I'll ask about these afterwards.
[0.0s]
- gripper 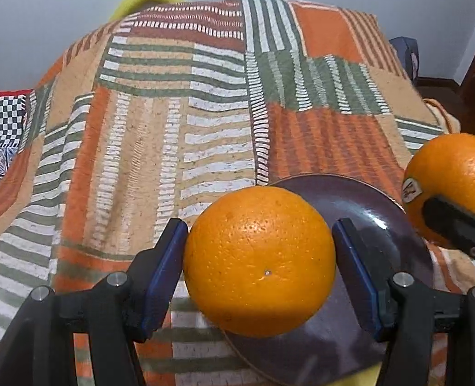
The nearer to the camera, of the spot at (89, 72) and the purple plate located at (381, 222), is the purple plate located at (381, 222).
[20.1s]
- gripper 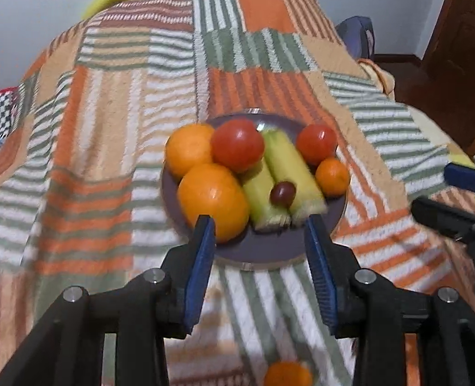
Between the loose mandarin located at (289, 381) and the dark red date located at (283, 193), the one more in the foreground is the loose mandarin.
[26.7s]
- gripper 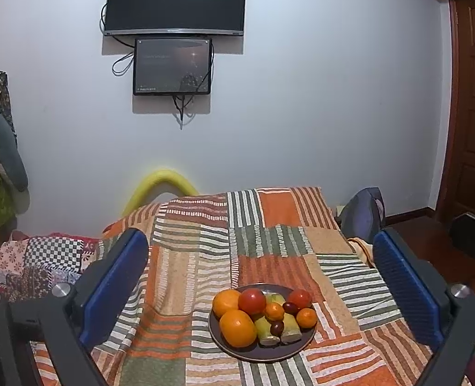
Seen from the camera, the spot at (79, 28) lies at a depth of one hundred fourteen centimetres.
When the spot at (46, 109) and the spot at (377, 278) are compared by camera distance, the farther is the spot at (46, 109).
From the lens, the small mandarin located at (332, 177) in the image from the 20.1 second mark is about twenty-six centimetres away.
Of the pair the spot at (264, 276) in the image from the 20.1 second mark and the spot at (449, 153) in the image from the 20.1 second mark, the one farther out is the spot at (449, 153) in the image from the 20.1 second mark.
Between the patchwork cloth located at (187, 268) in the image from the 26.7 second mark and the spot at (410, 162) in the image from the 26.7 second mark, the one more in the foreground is the patchwork cloth located at (187, 268) in the image from the 26.7 second mark.
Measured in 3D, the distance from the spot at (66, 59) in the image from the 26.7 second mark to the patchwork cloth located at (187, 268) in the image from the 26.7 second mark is one hundred twenty-nine centimetres.
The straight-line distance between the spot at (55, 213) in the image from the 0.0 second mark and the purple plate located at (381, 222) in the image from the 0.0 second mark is thirty-three centimetres.
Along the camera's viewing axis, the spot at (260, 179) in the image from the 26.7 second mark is one hundred sixty-five centimetres out.
